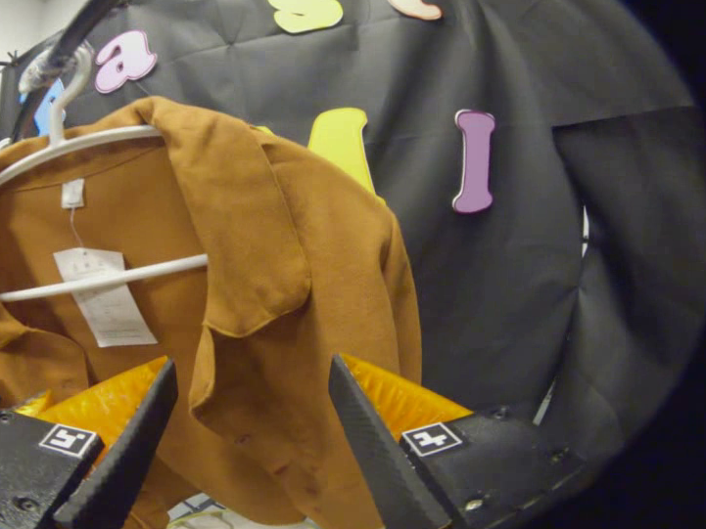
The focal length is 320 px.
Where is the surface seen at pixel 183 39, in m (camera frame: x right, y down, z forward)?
(-0.384, -0.677, 0.528)

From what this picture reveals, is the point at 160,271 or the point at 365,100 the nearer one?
the point at 160,271

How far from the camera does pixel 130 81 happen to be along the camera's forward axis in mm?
530

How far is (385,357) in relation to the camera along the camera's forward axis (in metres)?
0.171

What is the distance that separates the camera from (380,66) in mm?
655

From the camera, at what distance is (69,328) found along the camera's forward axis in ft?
0.503

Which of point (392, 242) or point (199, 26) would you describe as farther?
point (199, 26)

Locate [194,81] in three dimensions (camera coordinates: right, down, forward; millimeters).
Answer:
(-352, -514, 570)

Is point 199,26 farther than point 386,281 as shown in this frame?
Yes

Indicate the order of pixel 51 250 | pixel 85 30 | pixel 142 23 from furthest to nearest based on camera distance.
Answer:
pixel 142 23 → pixel 51 250 → pixel 85 30

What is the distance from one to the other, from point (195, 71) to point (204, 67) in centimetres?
2.5

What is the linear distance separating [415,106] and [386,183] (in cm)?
24.5

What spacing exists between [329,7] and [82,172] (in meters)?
0.890

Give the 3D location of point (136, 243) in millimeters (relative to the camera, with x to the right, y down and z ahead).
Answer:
(-124, -12, 150)

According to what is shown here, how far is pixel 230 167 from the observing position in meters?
0.133

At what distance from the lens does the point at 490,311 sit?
89.2 cm

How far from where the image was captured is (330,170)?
6.63 inches

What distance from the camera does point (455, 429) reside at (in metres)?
0.081

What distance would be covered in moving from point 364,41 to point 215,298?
850 mm

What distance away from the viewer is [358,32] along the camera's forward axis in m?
0.629

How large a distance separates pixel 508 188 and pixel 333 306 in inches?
32.27

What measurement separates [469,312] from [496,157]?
0.488 meters

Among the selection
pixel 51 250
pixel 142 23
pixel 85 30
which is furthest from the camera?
pixel 142 23
